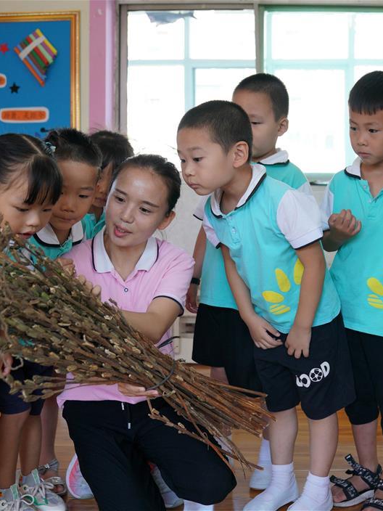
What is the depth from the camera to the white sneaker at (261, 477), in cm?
212.9
